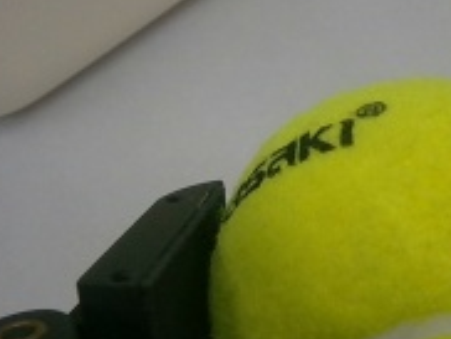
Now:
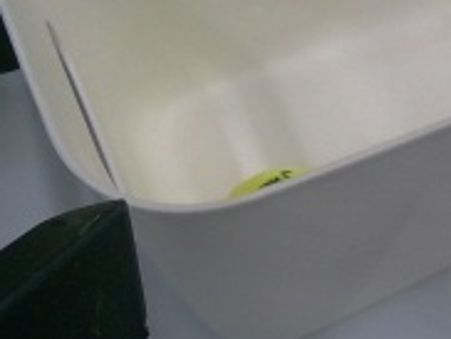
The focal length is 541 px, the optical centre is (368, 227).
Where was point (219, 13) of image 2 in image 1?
out of view
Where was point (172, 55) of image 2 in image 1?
out of view
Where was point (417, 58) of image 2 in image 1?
out of view
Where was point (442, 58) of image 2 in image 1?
out of view
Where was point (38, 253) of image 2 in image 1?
on the gripper
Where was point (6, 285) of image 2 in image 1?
on the gripper
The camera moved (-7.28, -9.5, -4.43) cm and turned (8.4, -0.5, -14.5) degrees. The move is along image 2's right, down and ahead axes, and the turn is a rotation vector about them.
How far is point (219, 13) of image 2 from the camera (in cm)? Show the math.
Same point in image 1: out of view, so can't triangulate
Depth by eye ~ 28.9 cm
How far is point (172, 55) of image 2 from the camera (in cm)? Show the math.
Same point in image 1: out of view, so can't triangulate
Depth by eye ~ 29.0 cm
